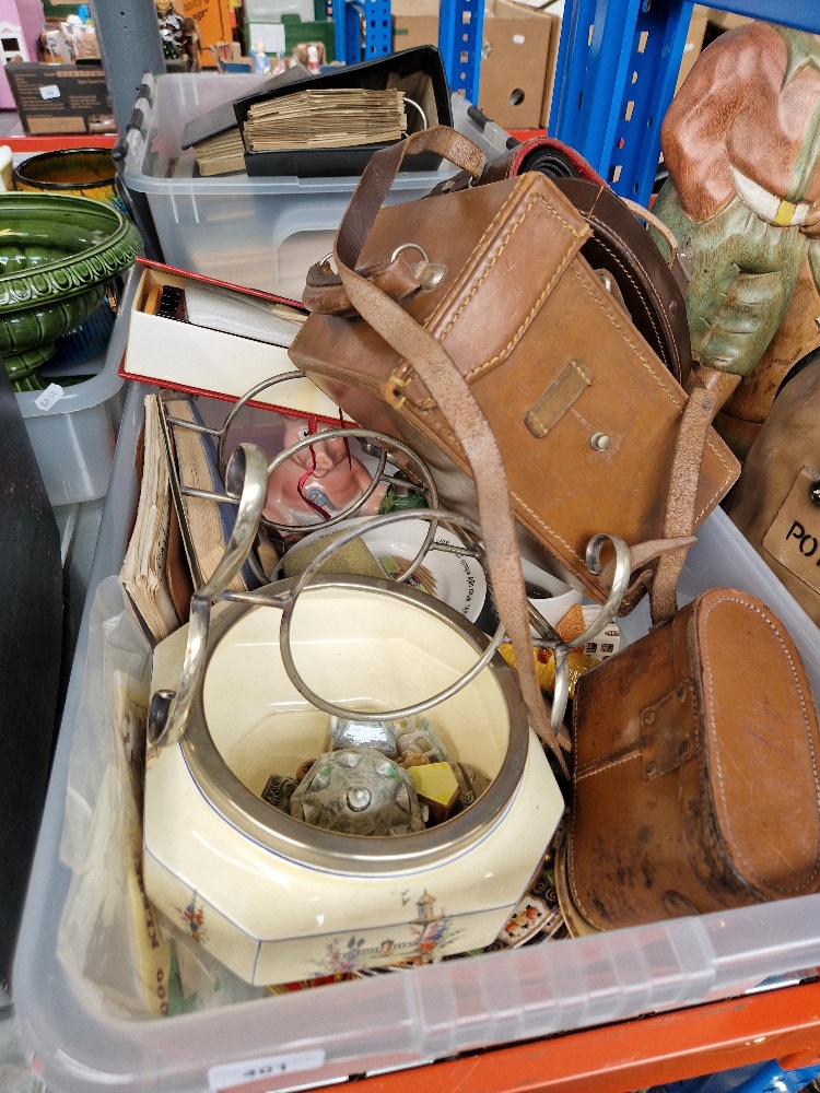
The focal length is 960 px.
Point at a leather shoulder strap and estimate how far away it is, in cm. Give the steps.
Location: (452, 407)
Endpoints: (373, 157), (565, 770)
Apparent size = √((565 - 373)² + (770 - 157)²) = 642 px
True size ≈ 32.0 cm
Depth = focal length · true size / apparent size = 960 · 32.0 / 642 = 47.9 cm
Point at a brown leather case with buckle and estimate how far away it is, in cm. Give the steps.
Location: (503, 356)
Endpoints: (352, 199), (687, 533)
Apparent size = √((687 - 352)² + (533 - 199)²) = 473 px
True size ≈ 25.9 cm
Depth = focal length · true size / apparent size = 960 · 25.9 / 473 = 52.6 cm
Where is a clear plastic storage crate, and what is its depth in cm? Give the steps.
Location: (244, 203)
Endpoints: (123, 174), (496, 154)
Apparent size = √((496 - 123)² + (174 - 154)²) = 374 px
True size ≈ 35.5 cm
Depth = focal length · true size / apparent size = 960 · 35.5 / 374 = 91.1 cm
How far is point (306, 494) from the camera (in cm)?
79.8
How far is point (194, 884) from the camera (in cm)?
47.6
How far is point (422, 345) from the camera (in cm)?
46.3
